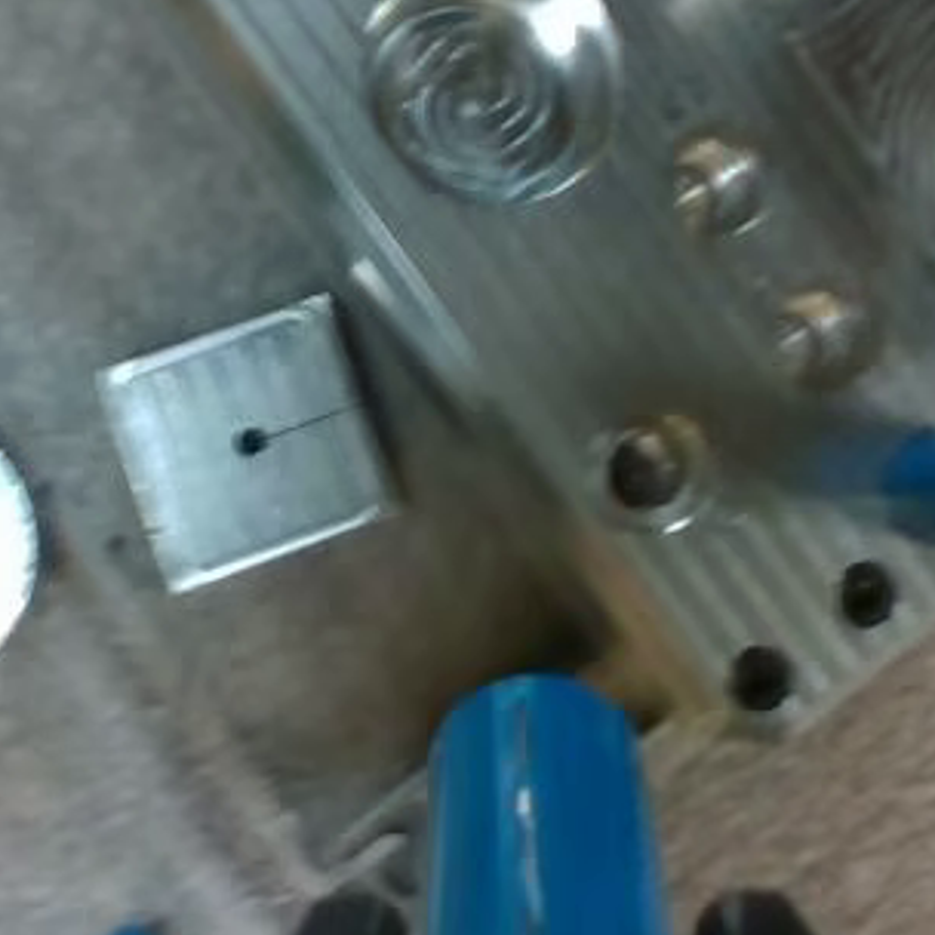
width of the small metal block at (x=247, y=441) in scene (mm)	40
